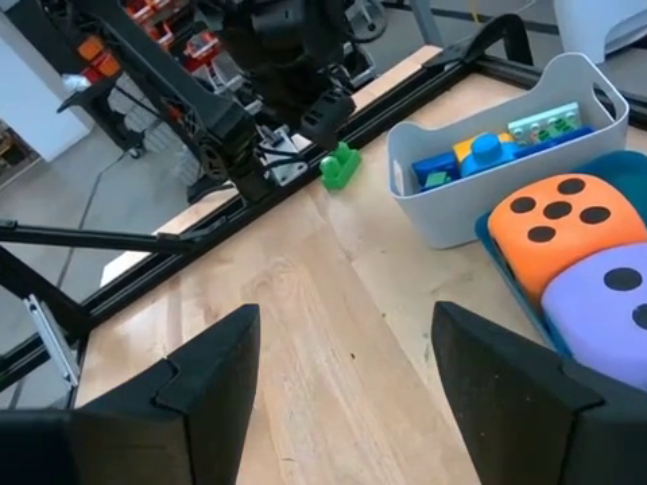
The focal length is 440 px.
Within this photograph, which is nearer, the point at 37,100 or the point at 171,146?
the point at 171,146

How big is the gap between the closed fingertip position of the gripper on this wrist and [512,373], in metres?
0.046

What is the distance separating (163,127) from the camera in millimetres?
2690

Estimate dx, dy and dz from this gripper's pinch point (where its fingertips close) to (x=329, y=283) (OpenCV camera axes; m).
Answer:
(0.001, 0.027, 0.379)

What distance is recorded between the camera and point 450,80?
0.651m

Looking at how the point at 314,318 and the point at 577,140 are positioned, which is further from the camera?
the point at 314,318

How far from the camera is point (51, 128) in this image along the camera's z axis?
4852mm

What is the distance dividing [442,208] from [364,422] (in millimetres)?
197

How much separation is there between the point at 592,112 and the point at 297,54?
281 millimetres

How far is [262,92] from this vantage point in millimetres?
473

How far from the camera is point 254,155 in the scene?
0.634 m

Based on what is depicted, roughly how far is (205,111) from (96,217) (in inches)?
141.37

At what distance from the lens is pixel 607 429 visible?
53 mm

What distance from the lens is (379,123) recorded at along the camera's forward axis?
656 mm

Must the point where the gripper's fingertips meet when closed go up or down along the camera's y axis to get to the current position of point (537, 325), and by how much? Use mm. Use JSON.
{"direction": "down", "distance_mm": 33}

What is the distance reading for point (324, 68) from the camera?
42.8 centimetres

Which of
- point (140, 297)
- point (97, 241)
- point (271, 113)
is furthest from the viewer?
point (140, 297)

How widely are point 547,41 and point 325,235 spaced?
2262 mm

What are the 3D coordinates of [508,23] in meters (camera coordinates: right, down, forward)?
(0.263, -0.312, 0.628)

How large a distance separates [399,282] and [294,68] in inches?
9.55

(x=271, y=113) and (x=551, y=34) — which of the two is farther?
(x=551, y=34)

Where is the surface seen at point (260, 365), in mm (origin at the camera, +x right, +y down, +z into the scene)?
(-66, 129, 450)

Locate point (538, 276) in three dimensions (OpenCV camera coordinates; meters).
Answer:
(0.138, 0.022, 0.286)

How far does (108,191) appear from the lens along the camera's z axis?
4052 mm

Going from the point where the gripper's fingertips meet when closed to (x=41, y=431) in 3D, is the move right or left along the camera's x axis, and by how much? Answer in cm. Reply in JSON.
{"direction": "left", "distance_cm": 2.7}

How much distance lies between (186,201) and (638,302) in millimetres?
2932

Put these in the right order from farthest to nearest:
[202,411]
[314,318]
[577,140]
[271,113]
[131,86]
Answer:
[131,86], [271,113], [314,318], [577,140], [202,411]
